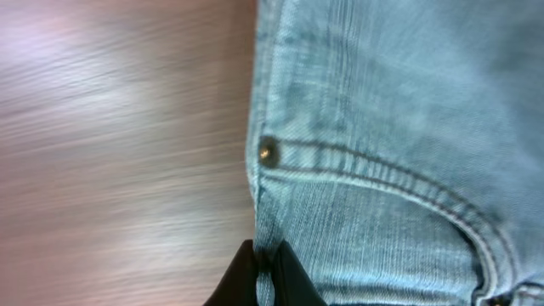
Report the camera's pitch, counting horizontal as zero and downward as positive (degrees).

70

